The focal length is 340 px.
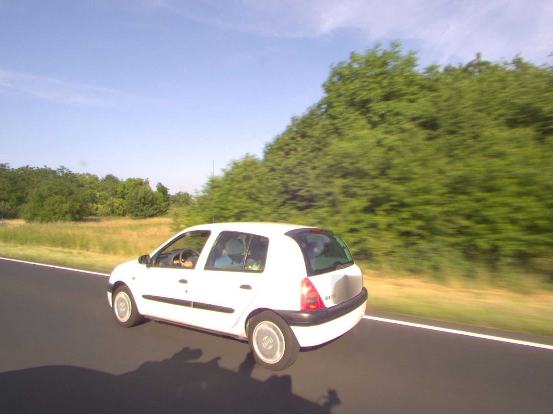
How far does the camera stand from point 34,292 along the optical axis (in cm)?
683

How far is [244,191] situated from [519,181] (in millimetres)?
11875

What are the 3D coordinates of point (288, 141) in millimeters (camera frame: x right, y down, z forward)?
(720, -3707, 19995)

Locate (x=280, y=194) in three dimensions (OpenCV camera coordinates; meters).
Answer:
(0.22, -0.63, 17.45)

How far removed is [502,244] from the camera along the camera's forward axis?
8.60 m

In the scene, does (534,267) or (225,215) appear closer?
(534,267)

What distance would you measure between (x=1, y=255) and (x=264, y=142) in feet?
47.0

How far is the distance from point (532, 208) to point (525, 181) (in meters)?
0.92

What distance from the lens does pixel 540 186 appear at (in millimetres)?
8724

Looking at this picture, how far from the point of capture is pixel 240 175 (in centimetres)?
1824

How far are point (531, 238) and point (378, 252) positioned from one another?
396cm

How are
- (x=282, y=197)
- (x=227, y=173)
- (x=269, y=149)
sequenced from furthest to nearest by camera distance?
(x=269, y=149) → (x=282, y=197) → (x=227, y=173)

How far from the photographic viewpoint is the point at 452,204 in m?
11.1

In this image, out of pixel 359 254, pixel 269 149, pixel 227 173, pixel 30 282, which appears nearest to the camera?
pixel 359 254

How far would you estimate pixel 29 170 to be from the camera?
83005 millimetres

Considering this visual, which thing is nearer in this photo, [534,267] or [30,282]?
[30,282]

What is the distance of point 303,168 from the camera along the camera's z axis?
54.3 ft

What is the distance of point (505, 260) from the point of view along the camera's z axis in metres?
9.01

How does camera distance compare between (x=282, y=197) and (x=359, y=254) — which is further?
(x=282, y=197)

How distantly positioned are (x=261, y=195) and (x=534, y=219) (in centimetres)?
1099

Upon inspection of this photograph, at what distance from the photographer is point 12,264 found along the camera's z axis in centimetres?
1083

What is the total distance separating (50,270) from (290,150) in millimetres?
14143

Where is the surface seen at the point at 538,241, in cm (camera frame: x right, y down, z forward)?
(683, 86, 851)
